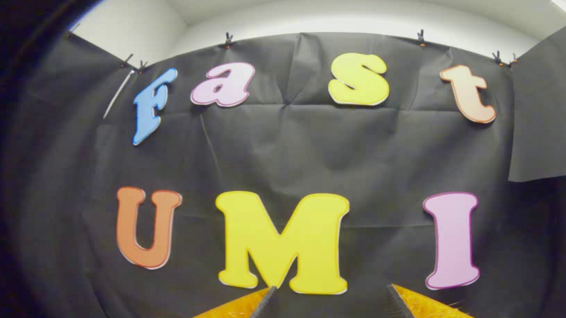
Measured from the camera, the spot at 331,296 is 44 centimeters away.
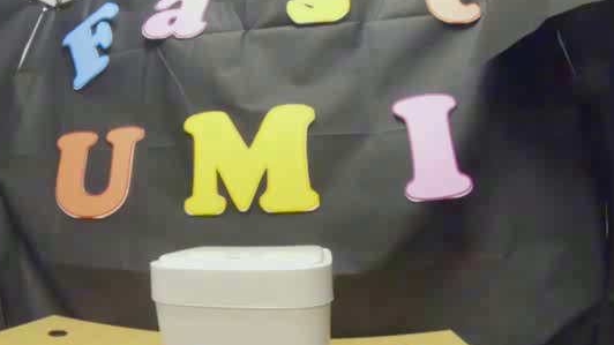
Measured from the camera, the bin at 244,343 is 33 centimeters away.
